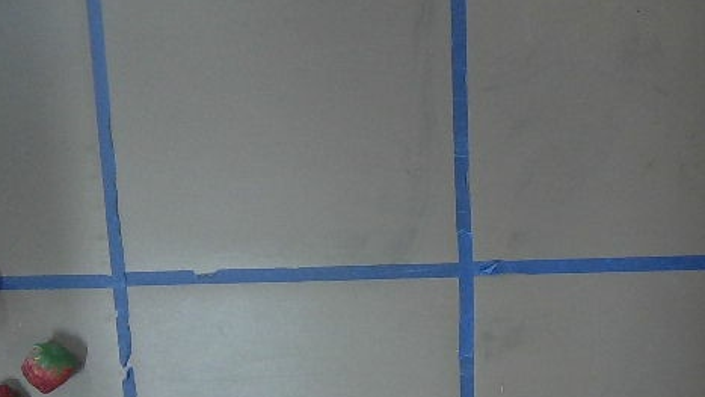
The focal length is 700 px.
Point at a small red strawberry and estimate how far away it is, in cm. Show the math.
Pixel: (49, 366)
Endpoints: (32, 348), (65, 381)
Size in the image = √((65 - 32)² + (381 - 348)²) = 47 px
Actual size ≈ 3.1 cm
Distance = focal length · actual size / size in the image = 700 · 3.1 / 47 = 46.2 cm
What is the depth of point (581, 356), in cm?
48.6
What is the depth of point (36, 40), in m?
0.467
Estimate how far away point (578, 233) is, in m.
0.473
